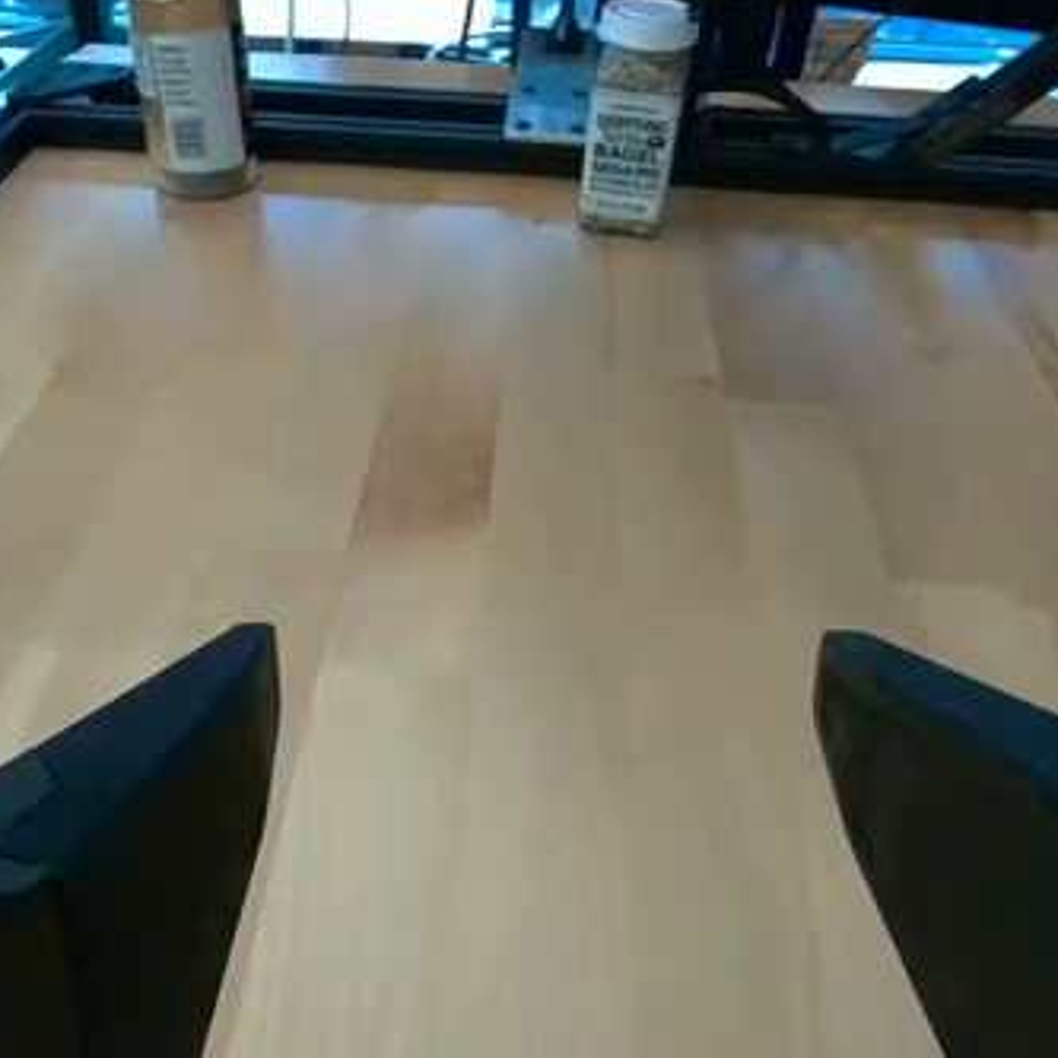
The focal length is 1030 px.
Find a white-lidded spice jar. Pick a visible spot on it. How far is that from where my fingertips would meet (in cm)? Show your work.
Where the fingertips would meet: pixel (524, 677), depth ≈ 11.0 cm
White-lidded spice jar: pixel (649, 30), depth ≈ 47.3 cm
Forward = object depth - fingertip depth = 47.3 - 11.0 = 36.3 cm
Right of the fingertips ≈ 9.2 cm
Down from the fingertips ≈ -23.5 cm
Total distance = √(forward² + right² + down²) = √(36.3² + 9.2² + (-23.5)²) = 44.2 cm
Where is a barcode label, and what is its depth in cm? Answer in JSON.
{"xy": [189, 135], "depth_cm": 53.0}
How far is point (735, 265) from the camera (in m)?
0.511
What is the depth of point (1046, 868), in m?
0.071
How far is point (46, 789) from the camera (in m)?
0.069
